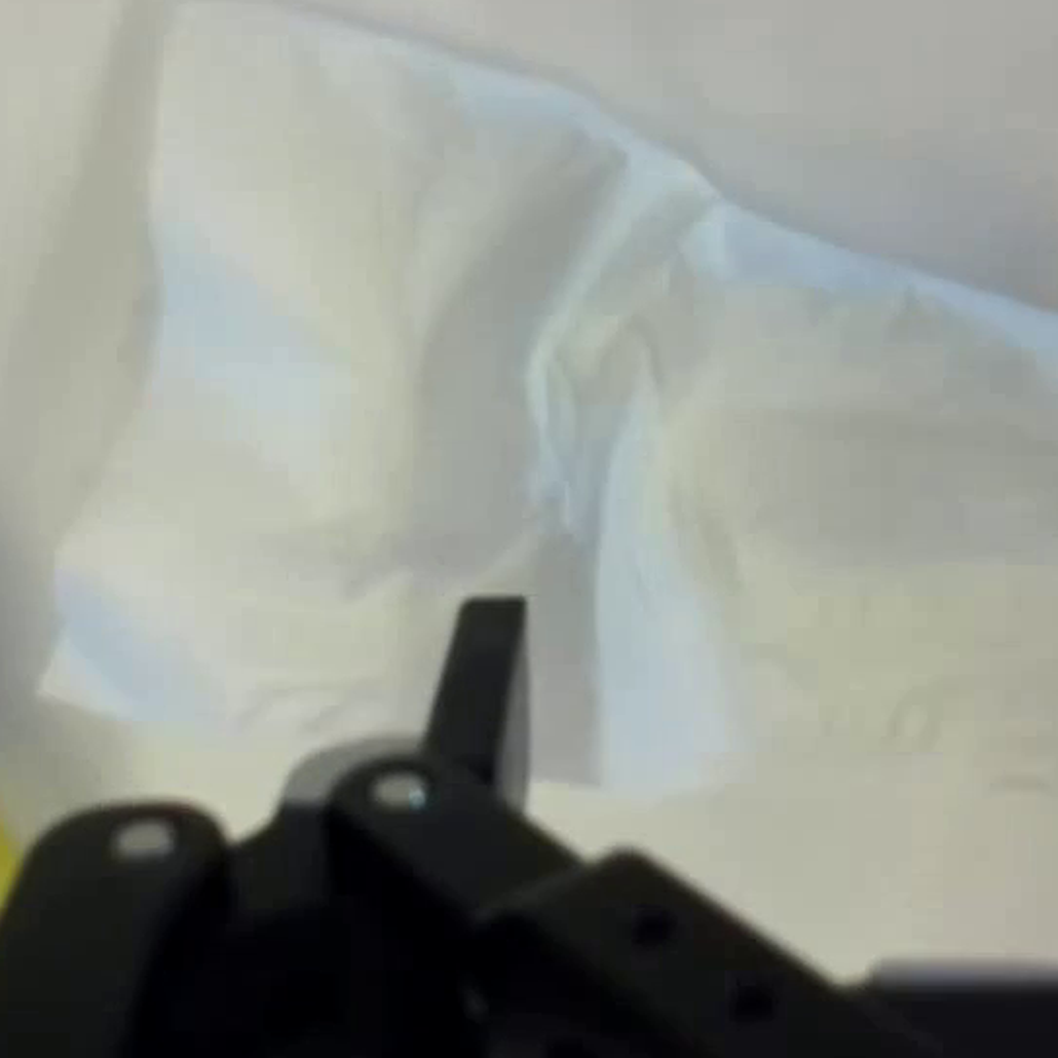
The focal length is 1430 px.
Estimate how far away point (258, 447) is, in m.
0.20
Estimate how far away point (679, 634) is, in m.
0.23
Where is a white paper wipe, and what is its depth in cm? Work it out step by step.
Location: (530, 382)
Opposite edges: (602, 781), (723, 197)
Size in pixels = √((723 - 602)² + (781 - 197)²) = 596 px
Actual size ≈ 9.6 cm
Depth = focal length × actual size / size in pixels = 1430 × 9.6 / 596 = 23.0 cm
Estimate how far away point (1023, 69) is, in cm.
22.5
